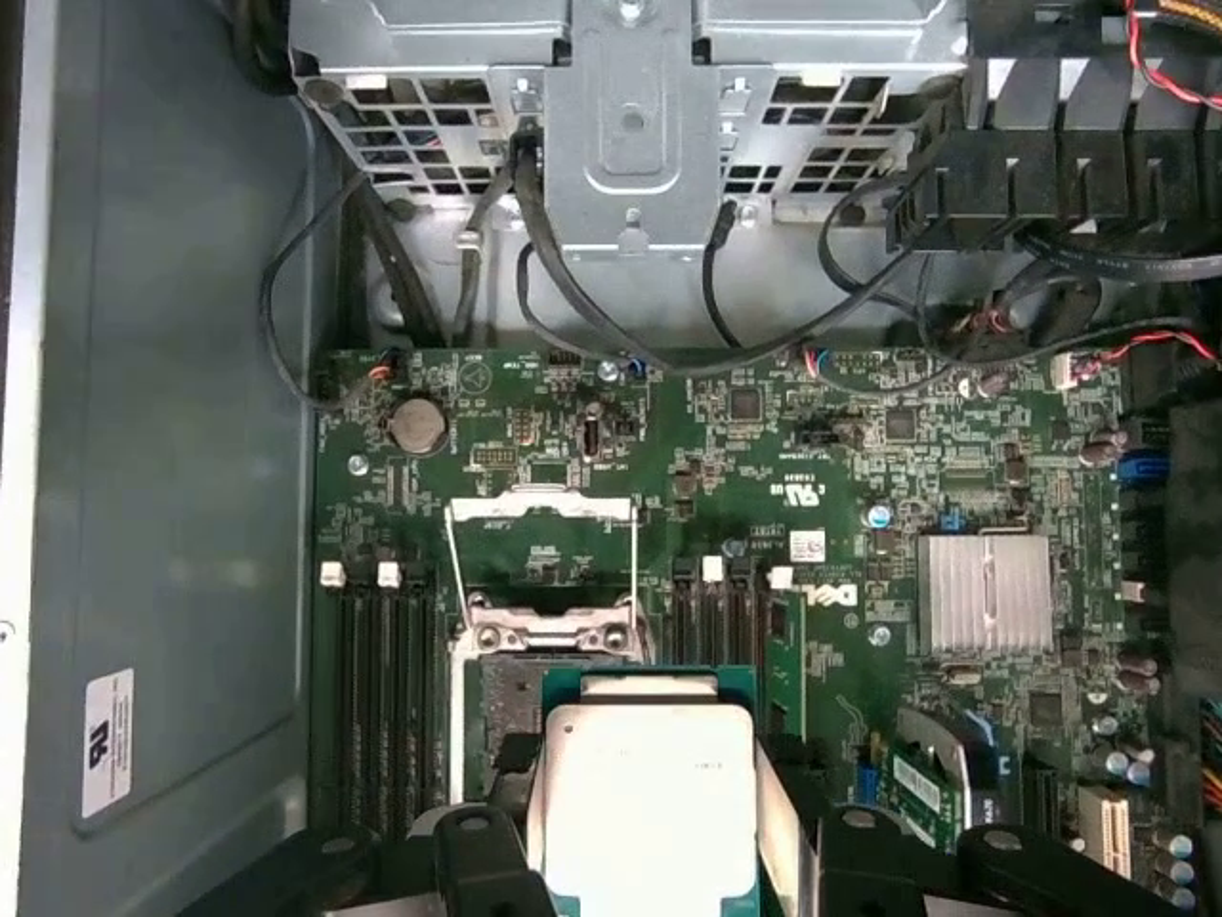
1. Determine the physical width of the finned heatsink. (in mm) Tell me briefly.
About 46 millimeters across.
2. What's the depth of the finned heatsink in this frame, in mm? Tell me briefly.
270 millimeters, roughly.
